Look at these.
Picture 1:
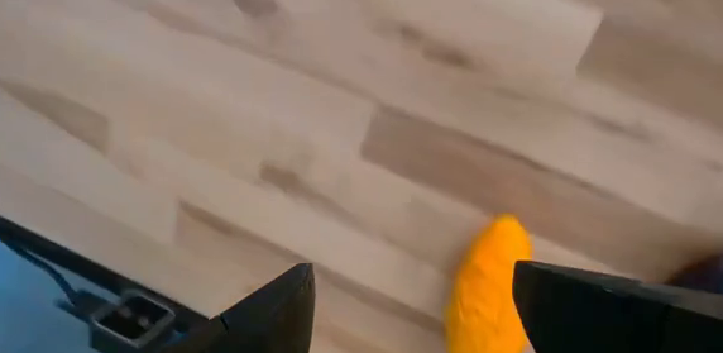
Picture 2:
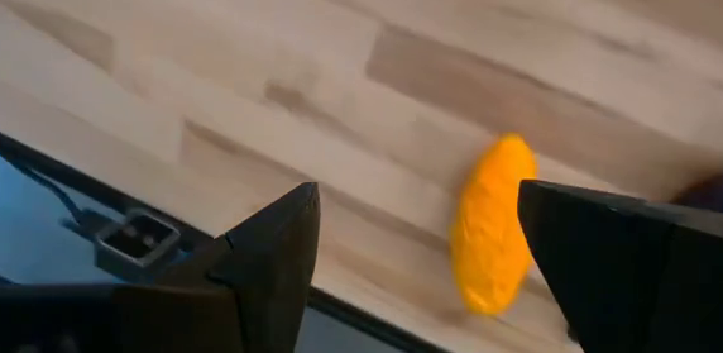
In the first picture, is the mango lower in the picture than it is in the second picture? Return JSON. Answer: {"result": "yes"}
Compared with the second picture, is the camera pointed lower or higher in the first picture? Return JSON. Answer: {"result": "higher"}
